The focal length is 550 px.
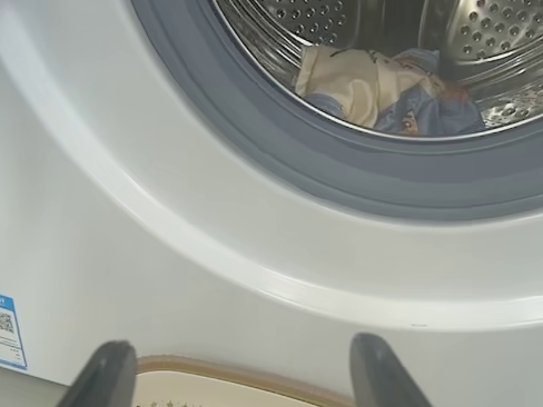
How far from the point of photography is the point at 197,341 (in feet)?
1.278

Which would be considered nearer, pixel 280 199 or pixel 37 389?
pixel 280 199

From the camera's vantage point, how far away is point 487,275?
1.079 feet

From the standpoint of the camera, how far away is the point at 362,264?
0.341 m

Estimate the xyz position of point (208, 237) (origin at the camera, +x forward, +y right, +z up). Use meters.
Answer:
(0.345, -0.040, -0.022)

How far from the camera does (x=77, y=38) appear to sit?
0.281 m

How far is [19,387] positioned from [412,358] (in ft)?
1.159

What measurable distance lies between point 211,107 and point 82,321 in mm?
209

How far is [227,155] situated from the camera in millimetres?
310

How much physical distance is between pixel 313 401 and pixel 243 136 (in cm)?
21.2

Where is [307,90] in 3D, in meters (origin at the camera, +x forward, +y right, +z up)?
(0.426, 0.028, 0.086)

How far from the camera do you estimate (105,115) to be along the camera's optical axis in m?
0.305

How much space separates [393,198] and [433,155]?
0.121ft

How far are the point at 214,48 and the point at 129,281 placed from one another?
16.7 centimetres

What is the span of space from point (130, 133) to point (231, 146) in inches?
2.32

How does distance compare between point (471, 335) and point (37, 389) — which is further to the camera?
point (37, 389)

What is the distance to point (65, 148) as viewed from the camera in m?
0.304

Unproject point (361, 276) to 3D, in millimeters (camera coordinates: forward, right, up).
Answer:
(346, 58, -48)

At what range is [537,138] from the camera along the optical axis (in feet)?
1.000

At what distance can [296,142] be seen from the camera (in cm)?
30.1
